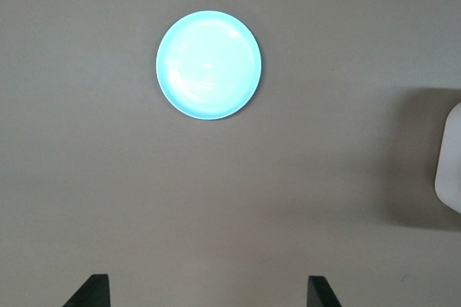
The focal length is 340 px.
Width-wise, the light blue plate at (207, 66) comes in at 0.184 m.
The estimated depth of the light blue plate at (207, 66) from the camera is 0.601 m.
